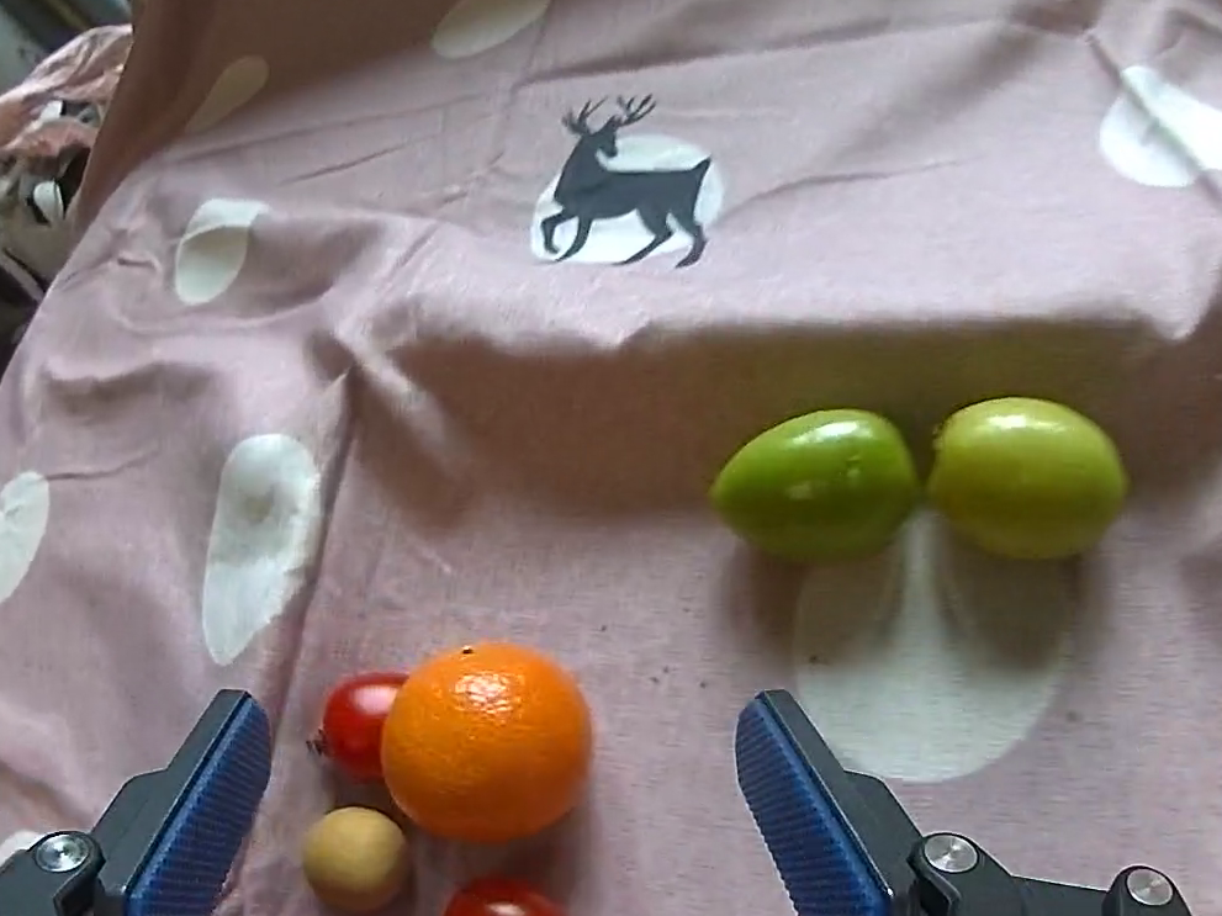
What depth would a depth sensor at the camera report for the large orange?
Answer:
It's roughly 14.5 centimetres from the lens.
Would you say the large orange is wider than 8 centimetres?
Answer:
No
